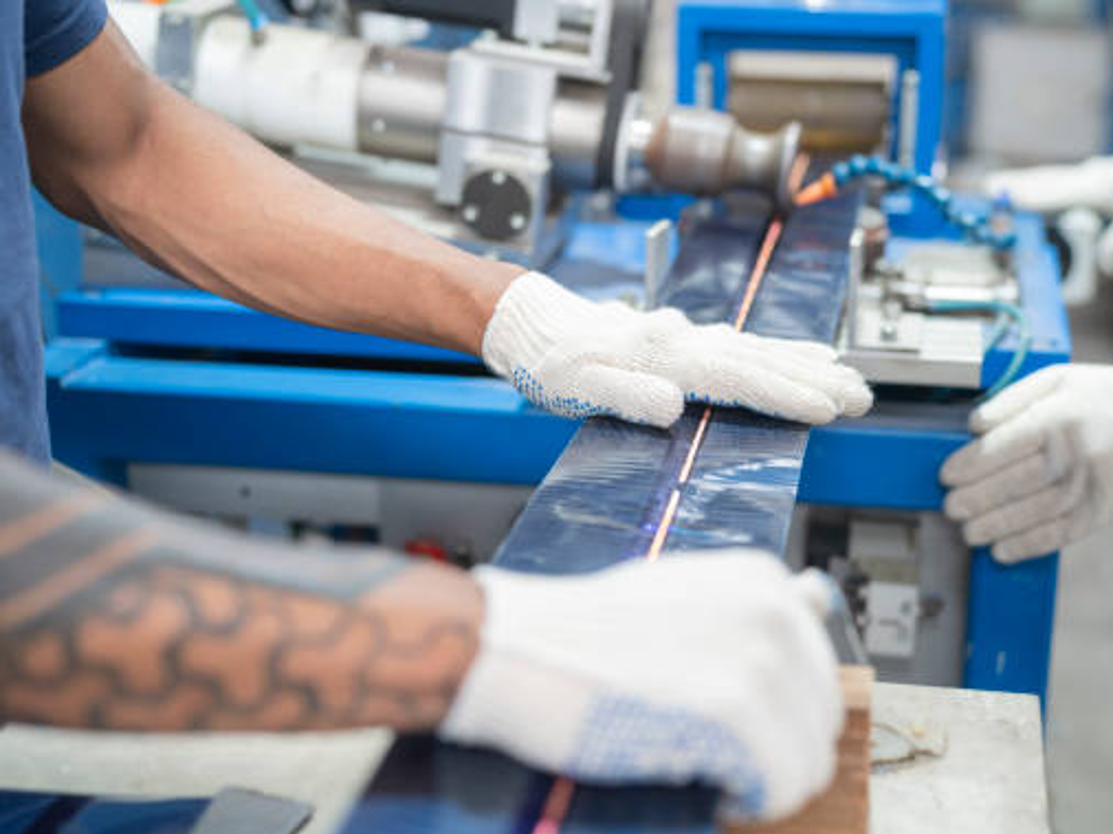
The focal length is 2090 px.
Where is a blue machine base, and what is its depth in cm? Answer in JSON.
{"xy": [487, 412], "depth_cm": 146.5}
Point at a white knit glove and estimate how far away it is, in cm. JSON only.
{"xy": [660, 678], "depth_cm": 100.5}
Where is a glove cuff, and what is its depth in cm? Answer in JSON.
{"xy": [515, 683], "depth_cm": 100.7}
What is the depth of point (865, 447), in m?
1.447
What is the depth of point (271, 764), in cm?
117.2
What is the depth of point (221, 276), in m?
1.356
